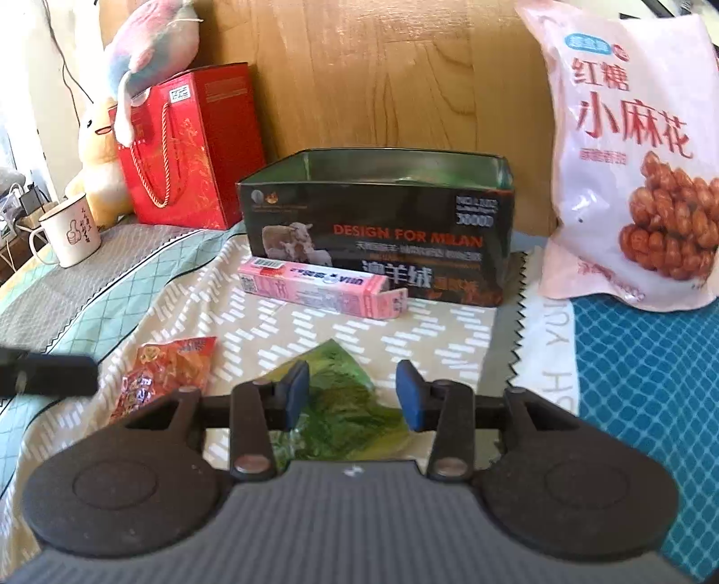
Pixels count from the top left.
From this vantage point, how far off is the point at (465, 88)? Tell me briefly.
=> It's roughly 27.4 cm from the lens.
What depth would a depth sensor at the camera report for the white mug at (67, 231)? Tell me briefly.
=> The white mug at (67, 231) sits about 33.7 cm away.
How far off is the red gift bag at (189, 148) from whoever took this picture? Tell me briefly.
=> 32.9 cm from the camera.
